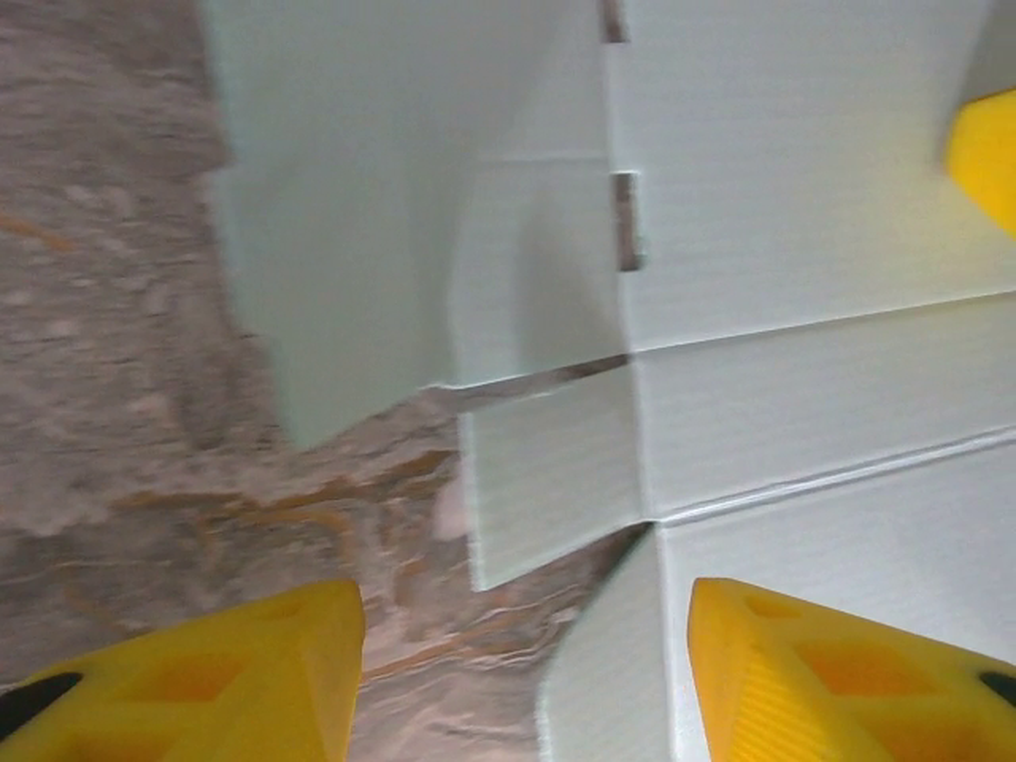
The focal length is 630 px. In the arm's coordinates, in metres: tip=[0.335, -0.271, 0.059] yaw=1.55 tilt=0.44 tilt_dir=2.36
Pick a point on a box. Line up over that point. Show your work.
Box: pixel (548, 477)
Where the gripper would land: (463, 522)
Error right in the picture ≈ 0.019 m
Error up in the picture ≈ 0.008 m
Picture right, in the arm's axes = (cos(yaw), sin(yaw)) = (cos(1.55), sin(1.55)) = (0.021, 1.000)
Picture up, in the arm's axes = (-sin(yaw), cos(yaw)) = (-1.000, 0.021)
Move = error right × picture right + error up × picture up = 0.019 × (0.021, 1.000) + 0.008 × (-1.000, 0.021) = (-0.008, 0.019) m
Goal = tip + move = (0.335, -0.271) + (-0.008, 0.019) = (0.327, -0.252) m
Distance to move = √((-0.008)² + 0.019²) = 0.021 m
Lined up before moving (within 0.02 m)? 0.021 ≥ 0.02, so no
